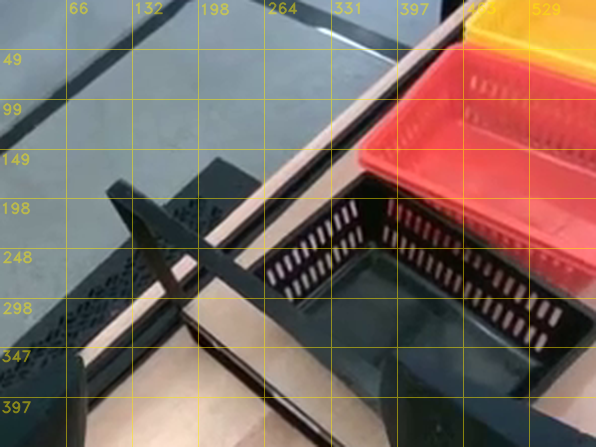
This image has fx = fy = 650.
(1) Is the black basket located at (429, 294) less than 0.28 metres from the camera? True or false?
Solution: false
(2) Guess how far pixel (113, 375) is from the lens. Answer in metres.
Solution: I'd estimate 0.449 metres.
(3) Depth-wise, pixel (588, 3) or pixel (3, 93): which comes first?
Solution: Pixel (588, 3) is closer to the camera.
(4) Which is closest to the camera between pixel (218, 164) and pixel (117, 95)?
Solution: The nearer one is pixel (218, 164).
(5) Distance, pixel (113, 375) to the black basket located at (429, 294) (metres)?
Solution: Just about 0.222 metres.
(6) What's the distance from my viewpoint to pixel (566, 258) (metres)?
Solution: It's about 0.366 metres away.
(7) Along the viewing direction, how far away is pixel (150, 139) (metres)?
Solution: 1.814 metres, roughly.
